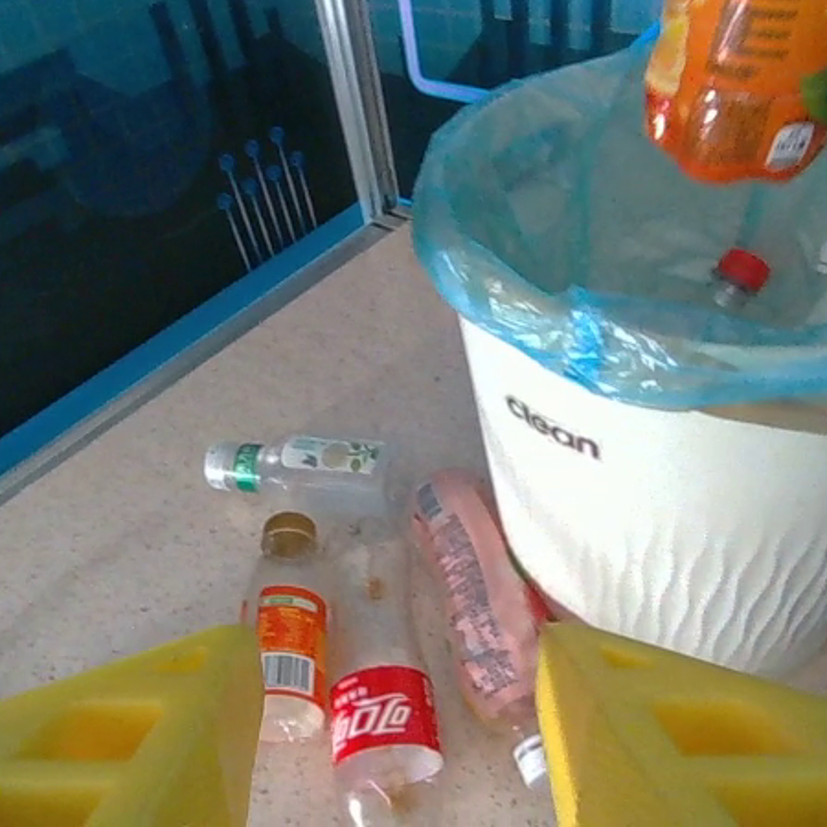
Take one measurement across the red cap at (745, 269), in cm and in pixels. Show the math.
Real span ≈ 3.0 cm
Opposite edges: (721, 257), (765, 280)
Span in pixels = √((765 - 721)² + (280 - 257)²) = 50 px
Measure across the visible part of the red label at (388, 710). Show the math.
Real span ≈ 5.6 cm
Opposite edges: (334, 717), (432, 706)
Span in pixels = √((432 - 334)² + (717 - 706)²) = 99 px
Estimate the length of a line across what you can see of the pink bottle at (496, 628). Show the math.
Real span ≈ 5.8 cm
Opposite edges: (450, 642), (544, 614)
Span in pixels = √((544 - 450)² + (642 - 614)²) = 98 px
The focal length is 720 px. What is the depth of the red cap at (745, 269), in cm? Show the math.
Distance from the camera = focal length · real span / span in pixels = 720 · 3.0 / 50 = 43.2 cm
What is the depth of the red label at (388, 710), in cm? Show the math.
Distance from the camera = focal length · real span / span in pixels = 720 · 5.6 / 99 = 40.7 cm
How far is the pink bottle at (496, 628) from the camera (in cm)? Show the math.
Distance from the camera = focal length · real span / span in pixels = 720 · 5.8 / 98 = 42.6 cm
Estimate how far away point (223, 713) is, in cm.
7.4
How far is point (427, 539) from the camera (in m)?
0.490
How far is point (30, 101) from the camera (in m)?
0.631
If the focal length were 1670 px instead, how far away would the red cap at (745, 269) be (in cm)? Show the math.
Distance from the camera = focal length · real span / span in pixels = 1670 · 3.0 / 50 = 100.2 cm
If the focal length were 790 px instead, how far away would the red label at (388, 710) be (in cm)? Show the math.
Distance from the camera = focal length · real span / span in pixels = 790 · 5.6 / 99 = 44.7 cm
